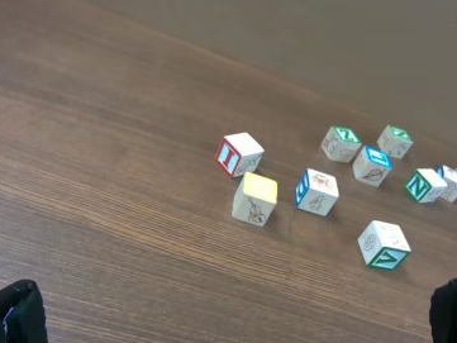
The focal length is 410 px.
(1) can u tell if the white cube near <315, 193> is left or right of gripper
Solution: right
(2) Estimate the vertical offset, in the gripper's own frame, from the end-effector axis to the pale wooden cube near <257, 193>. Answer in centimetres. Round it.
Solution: 11 cm down
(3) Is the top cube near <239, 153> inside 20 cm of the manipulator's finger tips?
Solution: no
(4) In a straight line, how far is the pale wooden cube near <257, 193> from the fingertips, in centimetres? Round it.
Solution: 25 cm
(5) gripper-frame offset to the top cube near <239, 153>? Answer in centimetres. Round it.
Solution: 1 cm left, 9 cm down, 27 cm forward
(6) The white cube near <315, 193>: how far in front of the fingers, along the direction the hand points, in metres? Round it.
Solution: 0.26 m
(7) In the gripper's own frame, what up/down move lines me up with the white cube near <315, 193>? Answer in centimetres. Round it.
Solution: 13 cm down
